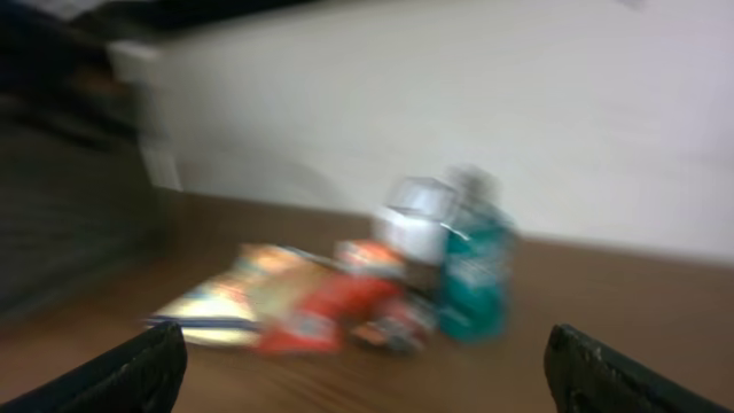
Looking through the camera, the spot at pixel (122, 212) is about 61 centimeters away.
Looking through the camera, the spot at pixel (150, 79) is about 95 centimeters away.
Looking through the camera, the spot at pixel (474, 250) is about 36 centimeters away.
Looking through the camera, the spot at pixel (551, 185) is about 57 centimeters away.
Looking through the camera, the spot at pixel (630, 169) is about 51 centimeters away.
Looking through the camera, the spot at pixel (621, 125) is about 50 centimeters away.
